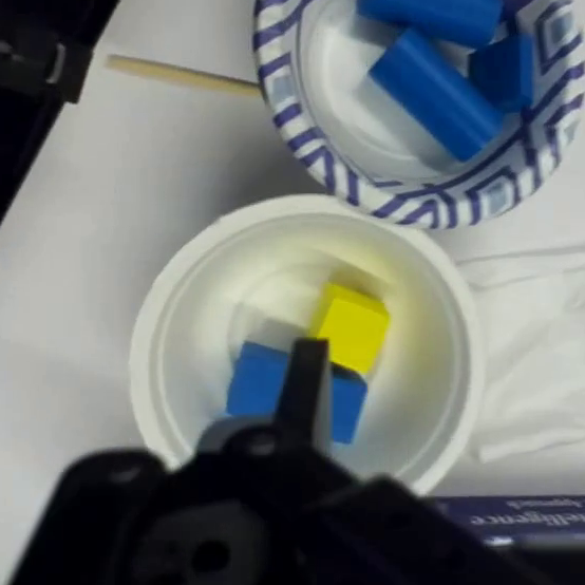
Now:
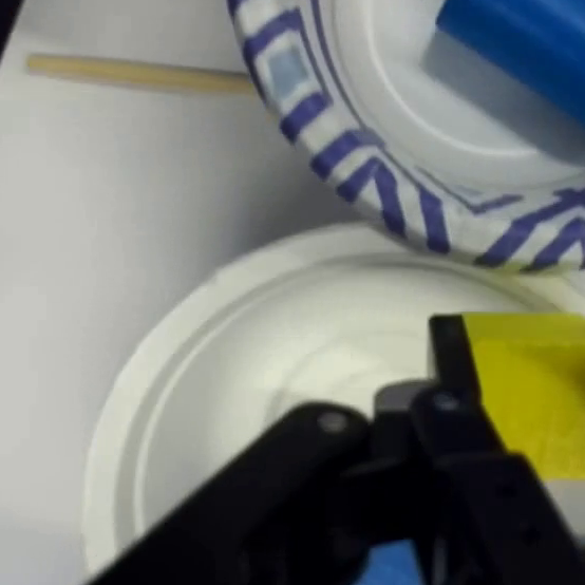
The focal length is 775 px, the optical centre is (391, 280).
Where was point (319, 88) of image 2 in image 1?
[297, 101]
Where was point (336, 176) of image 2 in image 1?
[300, 152]
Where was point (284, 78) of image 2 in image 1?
[279, 93]
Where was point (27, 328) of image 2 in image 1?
[77, 236]
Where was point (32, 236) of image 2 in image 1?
[87, 173]
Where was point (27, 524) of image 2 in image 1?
[60, 372]
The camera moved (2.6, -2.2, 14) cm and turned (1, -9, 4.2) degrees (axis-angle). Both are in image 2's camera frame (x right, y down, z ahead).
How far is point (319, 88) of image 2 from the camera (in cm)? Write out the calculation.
In image 1: (297, 101)
Lens distortion: small
With the camera's turn undone = (297, 101) rotated by (-1, 9, -4.2) degrees = (407, 119)
Disparity in x = 407 - 319 = 88 px
Pixels from centre = 407 - 391 = 16 px
Depth = (focal length × move right - pixels from centre × move ahead) / disparity = (775 × 2.6 - 16 × 14) / 88 = (2015 - 224) / 88 = 1791 / 88 = 20.4 cm
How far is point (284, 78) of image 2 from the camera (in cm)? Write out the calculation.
In image 1: (279, 93)
Lens distortion: small
With the camera's turn undone = (279, 93) rotated by (-1, 9, -4.2) degrees = (389, 113)
Disparity in x = 389 - 284 = 105 px
Pixels from centre = 389 - 391 = -2 px
Depth = (focal length × move right - pixels from centre × move ahead) / disparity = (775 × 2.6 - (-2) × 14) / 105 = (2015 - (-28)) / 105 = 2043 / 105 = 19.5 cm
